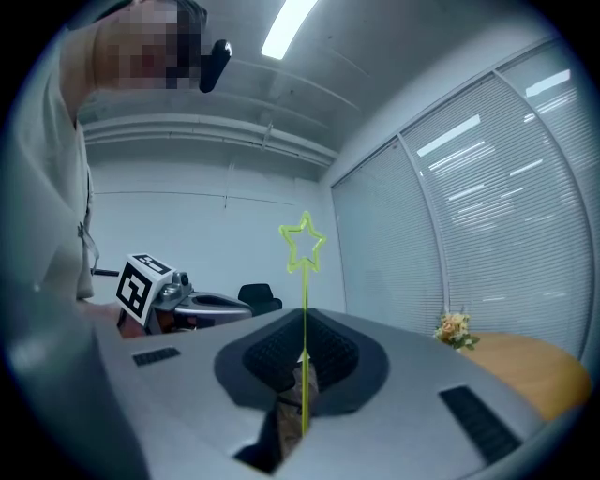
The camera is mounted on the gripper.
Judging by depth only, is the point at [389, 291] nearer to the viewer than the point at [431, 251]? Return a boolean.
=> False
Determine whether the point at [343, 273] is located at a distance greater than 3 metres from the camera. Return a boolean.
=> False
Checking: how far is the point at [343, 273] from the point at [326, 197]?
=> 1.1 metres.
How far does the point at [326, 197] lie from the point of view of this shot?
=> 2.0 metres.
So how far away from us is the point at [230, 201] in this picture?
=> 1.6 metres.
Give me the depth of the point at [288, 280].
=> 1.6 metres.
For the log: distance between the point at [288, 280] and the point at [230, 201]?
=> 1.2 metres.
